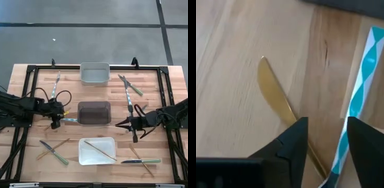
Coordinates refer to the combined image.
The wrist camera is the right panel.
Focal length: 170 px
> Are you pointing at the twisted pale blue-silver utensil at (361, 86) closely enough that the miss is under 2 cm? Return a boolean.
false
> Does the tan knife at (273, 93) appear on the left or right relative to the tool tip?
left
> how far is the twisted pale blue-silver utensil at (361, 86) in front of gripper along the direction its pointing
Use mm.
35
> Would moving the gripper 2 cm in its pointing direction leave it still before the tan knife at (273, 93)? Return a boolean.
true
